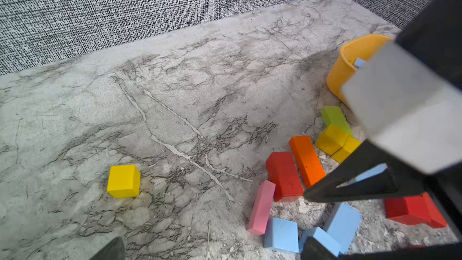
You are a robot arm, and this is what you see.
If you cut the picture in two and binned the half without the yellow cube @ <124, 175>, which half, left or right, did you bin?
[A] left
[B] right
B
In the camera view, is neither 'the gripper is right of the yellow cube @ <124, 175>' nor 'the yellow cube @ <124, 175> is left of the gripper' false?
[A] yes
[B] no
A
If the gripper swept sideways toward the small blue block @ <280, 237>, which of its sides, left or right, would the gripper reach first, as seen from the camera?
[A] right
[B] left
B
